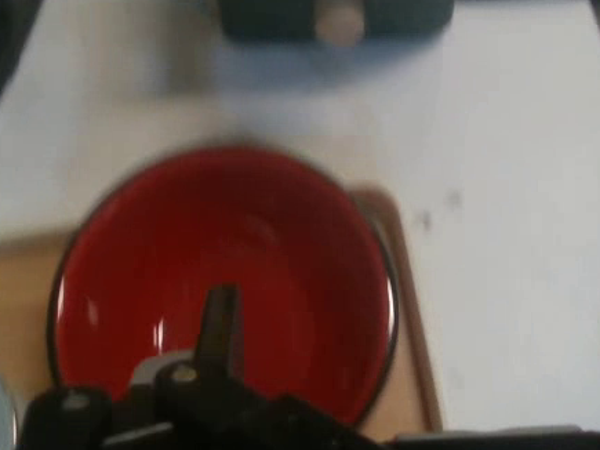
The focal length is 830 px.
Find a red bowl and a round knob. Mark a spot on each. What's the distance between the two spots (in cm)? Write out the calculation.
Red bowl: pixel (248, 218), depth: about 42.0 cm
Round knob: pixel (338, 2), depth: about 44.4 cm
Difference across the image: about 12.3 cm
Depth difference = 44.4 - 42.0 = 2.4 cm
Total distance = sqrt(difference across the image^2 + depth difference^2) = sqrt(12.3^2 + 2.4^2) = 12.5 cm
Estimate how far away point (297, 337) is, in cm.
41.0
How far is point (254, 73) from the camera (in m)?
0.49
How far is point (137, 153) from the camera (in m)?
0.47
